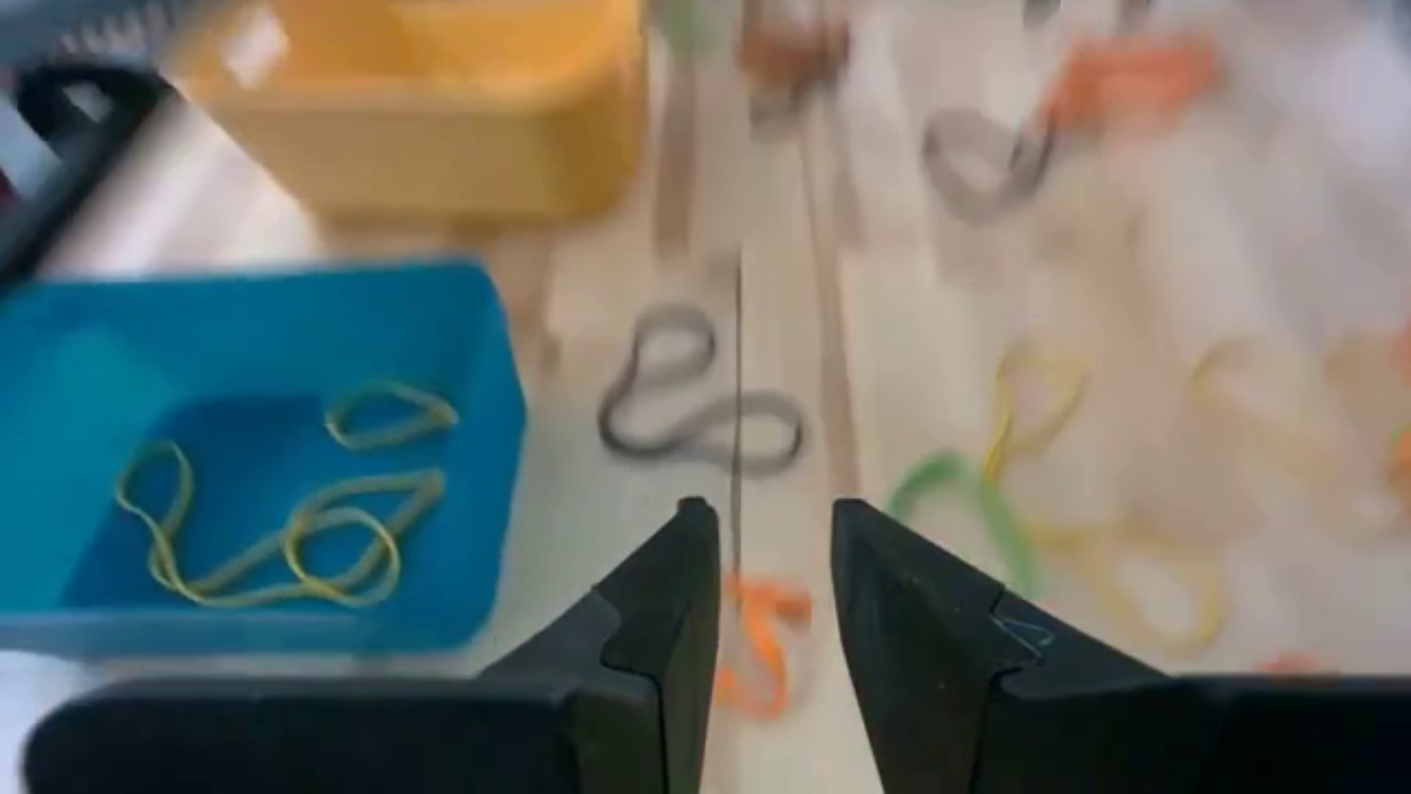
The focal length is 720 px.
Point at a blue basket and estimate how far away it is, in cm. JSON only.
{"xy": [203, 362], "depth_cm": 28.9}
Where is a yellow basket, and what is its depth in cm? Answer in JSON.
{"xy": [437, 109], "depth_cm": 28.8}
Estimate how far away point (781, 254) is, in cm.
33.1
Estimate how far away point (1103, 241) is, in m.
0.319
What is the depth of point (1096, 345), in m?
0.289
